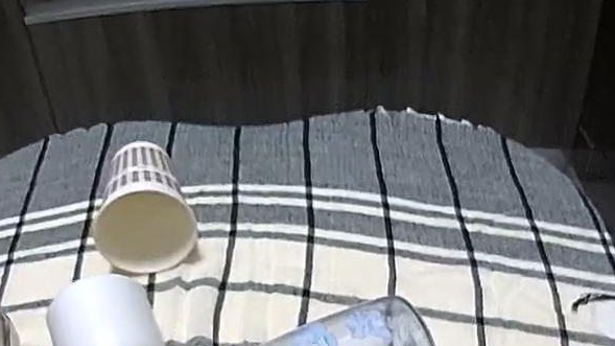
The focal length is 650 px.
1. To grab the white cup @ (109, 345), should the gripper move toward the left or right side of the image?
left
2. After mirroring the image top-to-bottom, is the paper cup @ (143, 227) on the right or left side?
left
